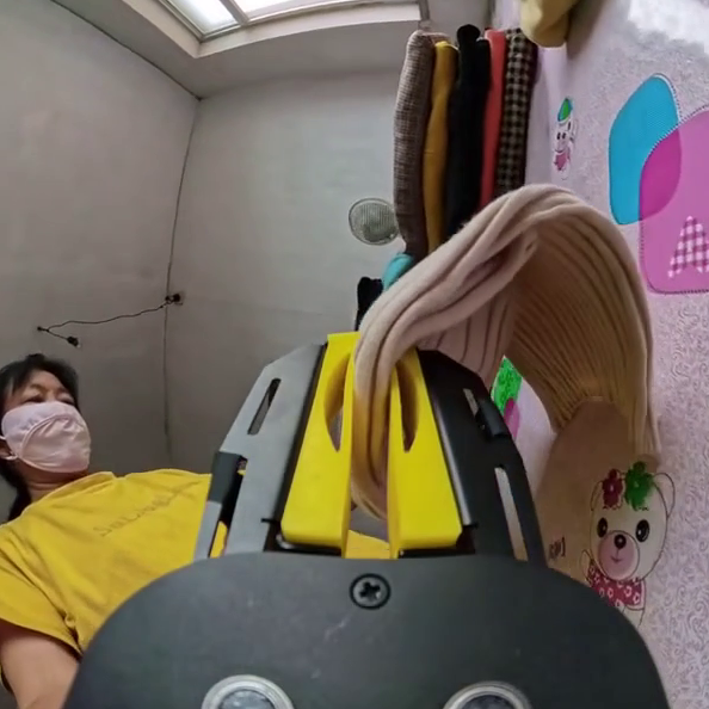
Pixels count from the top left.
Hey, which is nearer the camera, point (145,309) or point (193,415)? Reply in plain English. I'd say point (145,309).
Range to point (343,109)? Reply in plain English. 8.1 feet or so.
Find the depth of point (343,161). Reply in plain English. Estimated at 8.4 feet.
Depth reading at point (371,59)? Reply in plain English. Somewhere near 7.1 feet.
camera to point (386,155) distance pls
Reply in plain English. Roughly 8.2 feet.
